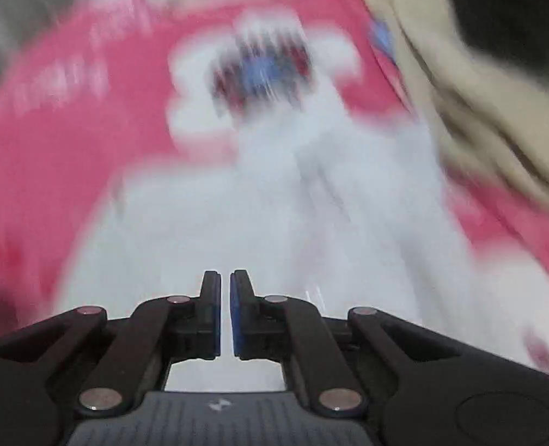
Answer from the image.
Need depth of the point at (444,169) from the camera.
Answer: The distance between the lens and the point at (444,169) is 31.0 cm.
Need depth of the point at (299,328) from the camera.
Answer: The distance between the lens and the point at (299,328) is 8.8 cm.
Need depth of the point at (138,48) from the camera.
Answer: The distance between the lens and the point at (138,48) is 47.1 cm.
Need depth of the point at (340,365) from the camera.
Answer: The distance between the lens and the point at (340,365) is 7.3 cm.
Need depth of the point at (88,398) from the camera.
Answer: The distance between the lens and the point at (88,398) is 5.6 cm.
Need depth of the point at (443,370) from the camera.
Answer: The distance between the lens and the point at (443,370) is 6.6 cm.
